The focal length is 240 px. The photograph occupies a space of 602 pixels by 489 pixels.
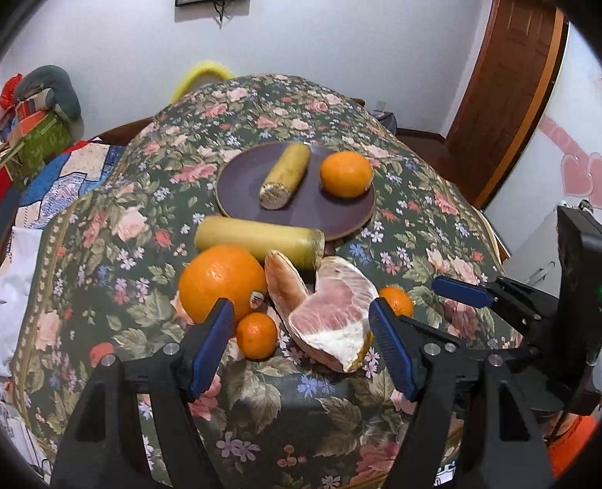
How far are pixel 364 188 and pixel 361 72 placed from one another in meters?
1.56

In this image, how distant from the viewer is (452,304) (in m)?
0.20

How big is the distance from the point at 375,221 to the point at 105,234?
31.3 centimetres

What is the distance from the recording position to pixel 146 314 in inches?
6.27

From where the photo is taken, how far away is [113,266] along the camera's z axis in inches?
6.98

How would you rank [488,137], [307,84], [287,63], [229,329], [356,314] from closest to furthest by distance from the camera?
[229,329] → [356,314] → [307,84] → [287,63] → [488,137]

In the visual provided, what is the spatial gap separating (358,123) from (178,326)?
21.22 inches

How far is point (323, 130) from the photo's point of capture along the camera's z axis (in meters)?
0.44

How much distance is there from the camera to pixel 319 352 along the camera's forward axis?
0.12 metres

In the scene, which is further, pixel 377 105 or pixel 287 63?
pixel 377 105

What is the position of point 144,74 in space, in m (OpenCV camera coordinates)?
(-0.902, -0.972, 0.861)

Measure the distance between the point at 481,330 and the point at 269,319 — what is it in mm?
221

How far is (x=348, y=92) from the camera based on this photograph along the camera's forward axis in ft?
4.63

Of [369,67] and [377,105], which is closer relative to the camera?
[369,67]

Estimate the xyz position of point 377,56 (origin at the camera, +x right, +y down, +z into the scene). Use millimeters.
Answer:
(525, -1299, 1184)

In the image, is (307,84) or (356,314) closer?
(356,314)

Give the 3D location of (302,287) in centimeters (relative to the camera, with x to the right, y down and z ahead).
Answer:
(0.1, 3.0, 16.1)

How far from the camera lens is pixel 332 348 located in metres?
0.11

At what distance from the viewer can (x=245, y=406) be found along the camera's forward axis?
5.18 inches

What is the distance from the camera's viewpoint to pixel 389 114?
1.38 m

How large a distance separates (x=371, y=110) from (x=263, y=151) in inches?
65.64

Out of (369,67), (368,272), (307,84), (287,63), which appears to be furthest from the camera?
(369,67)

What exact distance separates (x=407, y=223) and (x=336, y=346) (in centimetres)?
21.3
